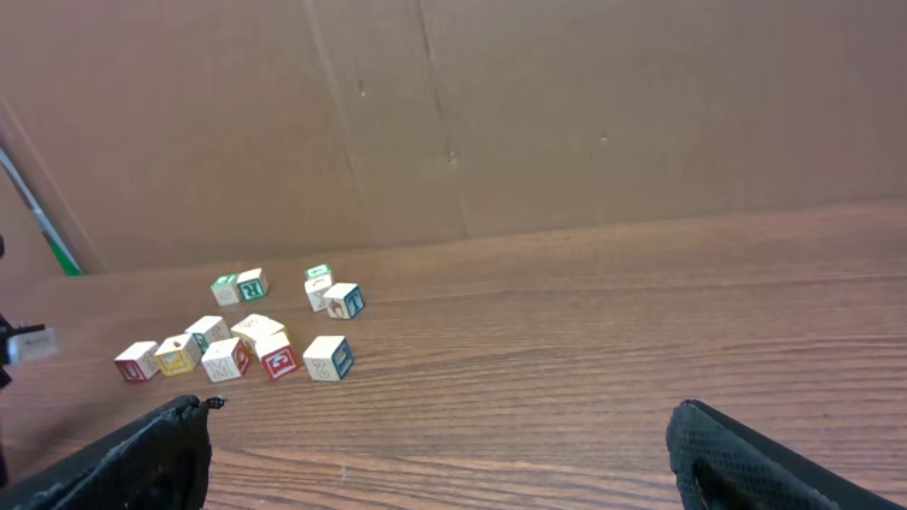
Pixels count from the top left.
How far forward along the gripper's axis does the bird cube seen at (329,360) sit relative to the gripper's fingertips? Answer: ~26.4 cm
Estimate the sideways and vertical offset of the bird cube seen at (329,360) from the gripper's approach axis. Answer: 11.0 cm left and 18.9 cm down
